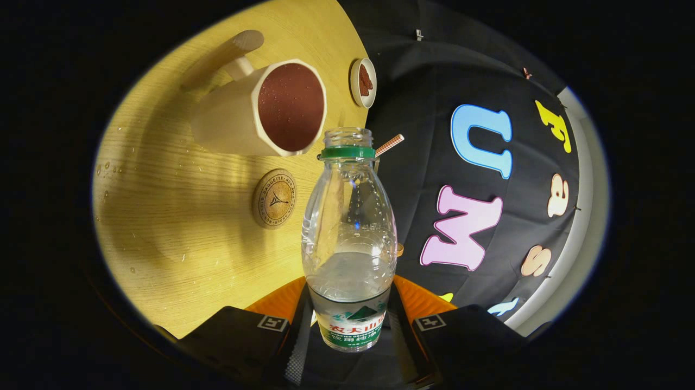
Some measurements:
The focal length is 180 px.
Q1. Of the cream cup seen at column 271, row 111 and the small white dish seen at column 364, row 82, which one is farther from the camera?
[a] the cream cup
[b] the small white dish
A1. [b]

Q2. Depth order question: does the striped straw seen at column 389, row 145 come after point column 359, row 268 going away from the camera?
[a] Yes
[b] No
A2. [a]

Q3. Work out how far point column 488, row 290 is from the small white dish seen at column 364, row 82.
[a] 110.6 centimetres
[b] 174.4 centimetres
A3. [a]

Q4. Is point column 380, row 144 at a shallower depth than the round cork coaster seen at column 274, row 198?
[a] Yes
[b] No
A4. [b]

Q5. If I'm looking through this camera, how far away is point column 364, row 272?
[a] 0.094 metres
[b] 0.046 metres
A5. [a]

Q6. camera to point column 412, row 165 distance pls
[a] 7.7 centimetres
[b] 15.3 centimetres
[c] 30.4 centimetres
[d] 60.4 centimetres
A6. [d]

